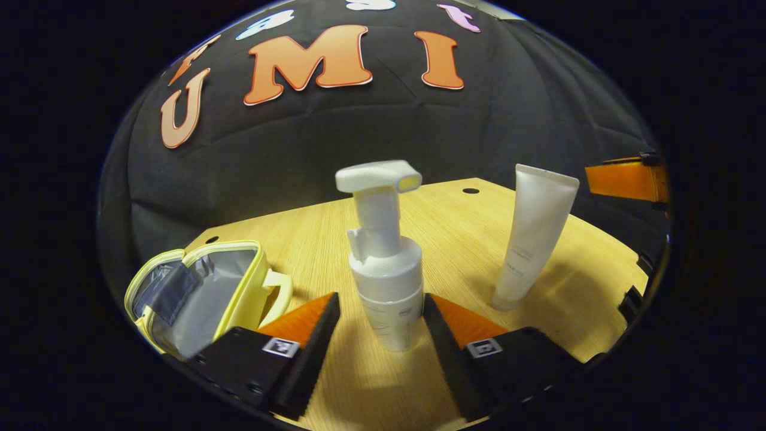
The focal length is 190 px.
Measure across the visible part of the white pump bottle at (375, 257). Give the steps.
True size ≈ 4.1 cm
Edges: (349, 261), (421, 252)
Apparent size = √((421 − 349)² + (261 − 252)²) = 73 px
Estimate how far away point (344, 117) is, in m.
0.482
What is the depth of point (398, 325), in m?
0.118
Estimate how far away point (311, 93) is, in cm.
41.5
